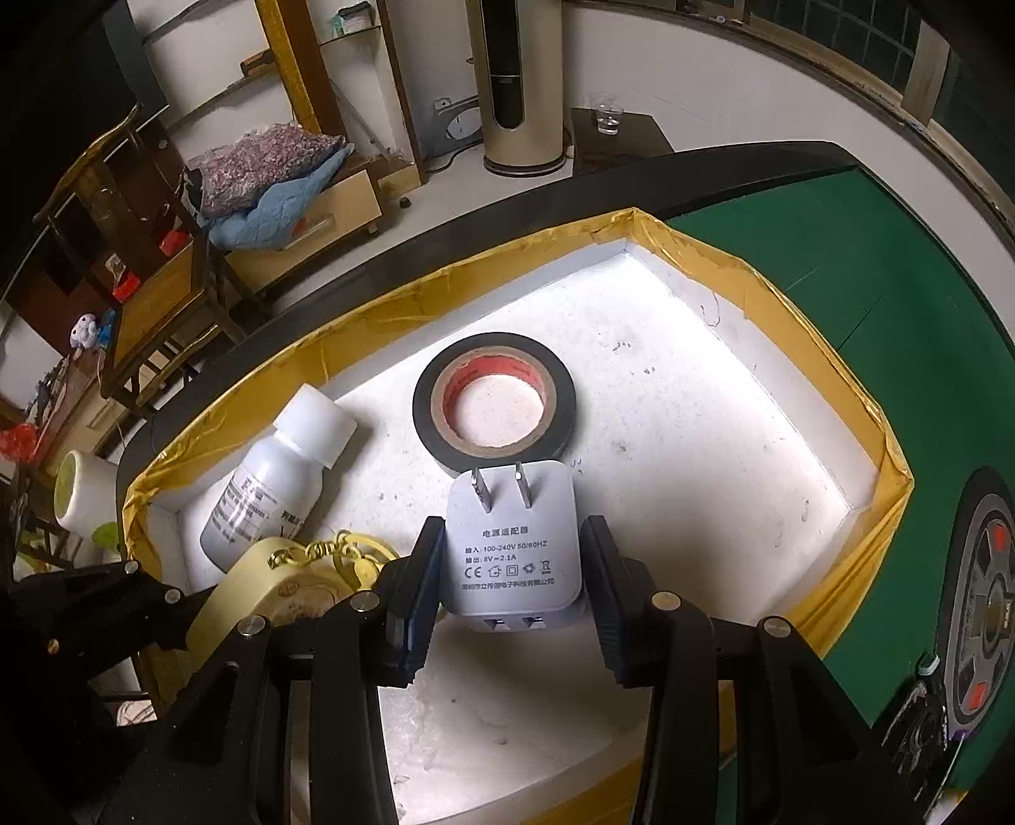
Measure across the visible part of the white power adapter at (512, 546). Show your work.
True span: about 3.7 cm
Endpoints: (447, 550), (579, 542)
Apparent span = sqrt((579 - 447)^2 + (550 - 542)^2) = 132 px
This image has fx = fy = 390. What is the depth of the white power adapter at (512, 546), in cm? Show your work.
Distance = focal length * true span / apparent span = 390 * 3.7 / 132 = 10.9 cm
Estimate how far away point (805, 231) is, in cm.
20.5
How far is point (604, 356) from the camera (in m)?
0.162
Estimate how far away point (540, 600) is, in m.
0.096
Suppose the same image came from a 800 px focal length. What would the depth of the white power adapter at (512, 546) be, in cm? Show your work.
Distance = focal length * true span / apparent span = 800 * 3.7 / 132 = 22.4 cm
